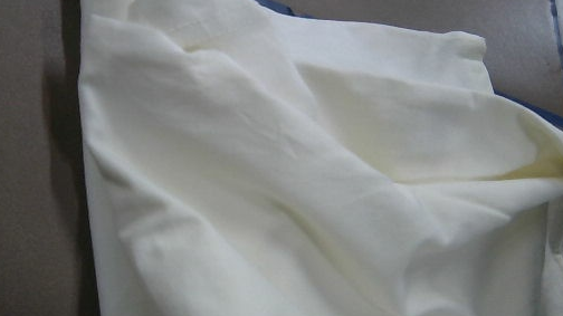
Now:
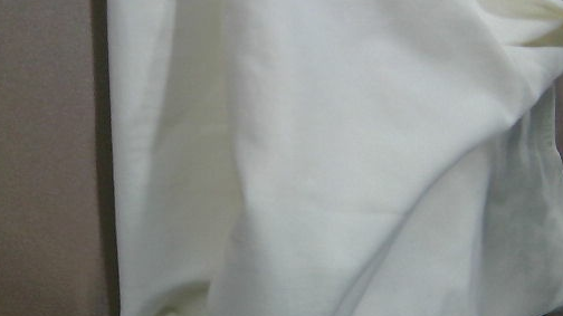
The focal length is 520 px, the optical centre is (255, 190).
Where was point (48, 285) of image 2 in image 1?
out of view
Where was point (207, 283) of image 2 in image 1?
out of view
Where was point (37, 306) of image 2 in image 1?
out of view
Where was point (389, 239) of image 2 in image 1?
out of view
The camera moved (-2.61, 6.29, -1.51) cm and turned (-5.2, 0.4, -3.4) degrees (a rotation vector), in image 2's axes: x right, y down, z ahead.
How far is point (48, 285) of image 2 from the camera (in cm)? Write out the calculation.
Match in image 1: out of view, so can't triangulate
Estimated depth ≈ 15.3 cm
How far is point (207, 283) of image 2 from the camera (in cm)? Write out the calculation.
Match in image 1: out of view, so can't triangulate
Estimated depth ≈ 16.2 cm
